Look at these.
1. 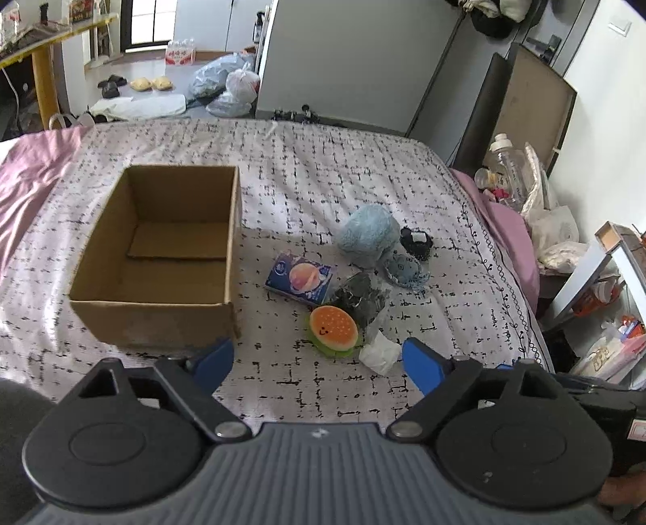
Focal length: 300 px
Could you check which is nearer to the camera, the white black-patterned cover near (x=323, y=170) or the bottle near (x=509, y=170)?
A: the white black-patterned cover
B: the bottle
A
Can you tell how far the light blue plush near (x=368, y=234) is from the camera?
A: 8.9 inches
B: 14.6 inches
B
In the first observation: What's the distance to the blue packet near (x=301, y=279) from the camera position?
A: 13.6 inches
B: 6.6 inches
A
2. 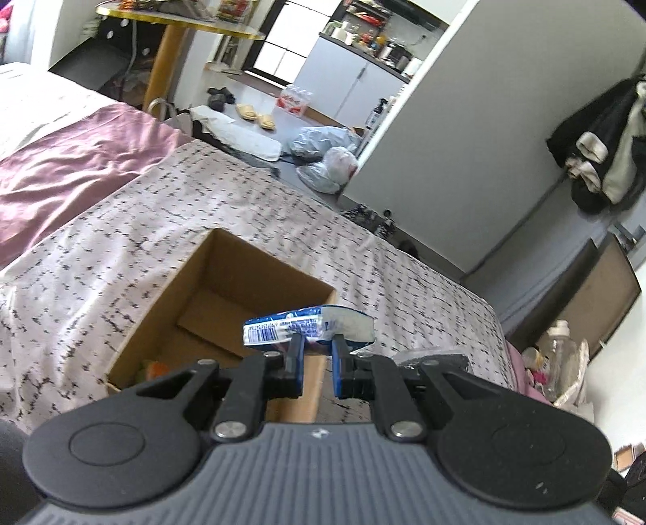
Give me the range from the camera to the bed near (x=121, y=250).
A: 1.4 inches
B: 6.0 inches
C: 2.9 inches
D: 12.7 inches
D
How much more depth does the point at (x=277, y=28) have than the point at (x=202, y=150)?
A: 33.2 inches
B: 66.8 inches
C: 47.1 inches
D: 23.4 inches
B
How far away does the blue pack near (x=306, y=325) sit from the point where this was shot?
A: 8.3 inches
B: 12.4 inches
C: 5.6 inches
C
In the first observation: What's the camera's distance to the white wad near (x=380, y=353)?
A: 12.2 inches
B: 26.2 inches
A
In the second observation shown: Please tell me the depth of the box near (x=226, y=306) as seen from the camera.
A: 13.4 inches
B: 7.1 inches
A
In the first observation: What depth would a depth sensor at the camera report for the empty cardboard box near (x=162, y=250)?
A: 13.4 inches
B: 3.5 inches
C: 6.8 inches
A
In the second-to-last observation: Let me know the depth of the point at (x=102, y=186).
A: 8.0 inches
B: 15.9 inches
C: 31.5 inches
B
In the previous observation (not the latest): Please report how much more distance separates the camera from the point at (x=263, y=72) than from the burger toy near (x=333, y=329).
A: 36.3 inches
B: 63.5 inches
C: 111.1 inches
A
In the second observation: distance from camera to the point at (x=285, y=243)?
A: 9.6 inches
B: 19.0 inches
B
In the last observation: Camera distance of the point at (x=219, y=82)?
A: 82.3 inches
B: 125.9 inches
A
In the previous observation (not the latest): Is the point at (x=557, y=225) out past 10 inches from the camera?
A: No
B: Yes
B
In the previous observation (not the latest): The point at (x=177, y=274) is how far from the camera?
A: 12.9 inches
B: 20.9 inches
A
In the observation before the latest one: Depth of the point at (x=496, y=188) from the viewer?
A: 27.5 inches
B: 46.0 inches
A
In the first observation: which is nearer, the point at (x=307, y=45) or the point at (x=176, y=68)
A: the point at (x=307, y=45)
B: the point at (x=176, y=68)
A
